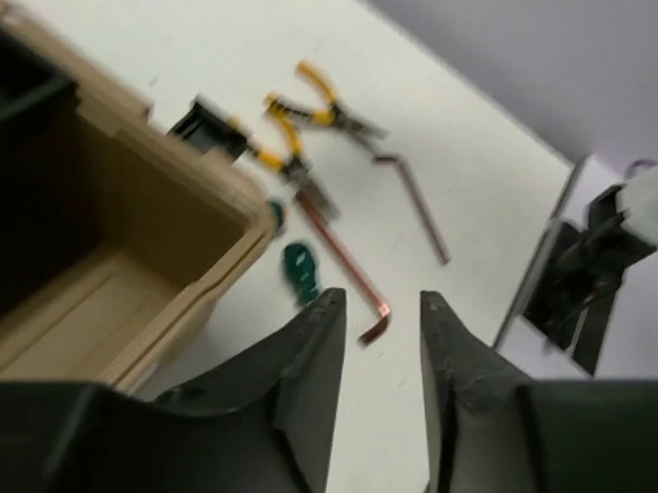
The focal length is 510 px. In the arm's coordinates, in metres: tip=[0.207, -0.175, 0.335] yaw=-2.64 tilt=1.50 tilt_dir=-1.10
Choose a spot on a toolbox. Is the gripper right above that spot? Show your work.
Toolbox: pixel (127, 228)
Where the gripper would land: (216, 483)
Error right in the picture ≈ -0.114 m
Error up in the picture ≈ 0.173 m
Picture right, in the arm's axes = (cos(yaw), sin(yaw)) = (cos(-2.64), sin(-2.64)) = (-0.877, -0.481)
Picture up, in the arm's axes = (-sin(yaw), cos(yaw)) = (0.481, -0.877)
Move = error right · picture right + error up · picture up = -0.114 · (-0.877, -0.481) + 0.173 · (0.481, -0.877) = (0.183, -0.097) m
Target = tip + move = (0.207, -0.175) + (0.183, -0.097) = (0.390, -0.272) m
Distance to move = √(0.183² + (-0.097)²) = 0.207 m
Lined up (within 0.02 m)? 0.207 ≥ 0.02, so no
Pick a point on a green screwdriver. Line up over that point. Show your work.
Green screwdriver: pixel (297, 257)
Where the gripper would land: (216, 483)
Error right in the picture ≈ 0.032 m
Error up in the picture ≈ 0.202 m
Picture right, in the arm's axes = (cos(yaw), sin(yaw)) = (cos(-2.64), sin(-2.64)) = (-0.877, -0.481)
Picture up, in the arm's axes = (-sin(yaw), cos(yaw)) = (0.481, -0.877)
Move = error right · picture right + error up · picture up = 0.032 · (-0.877, -0.481) + 0.202 · (0.481, -0.877) = (0.069, -0.193) m
Target = tip + move = (0.207, -0.175) + (0.069, -0.193) = (0.276, -0.368) m
Distance to move = √(0.069² + (-0.193)²) = 0.205 m
Lined up already (within 0.02 m)? 0.205 ≥ 0.02, so no
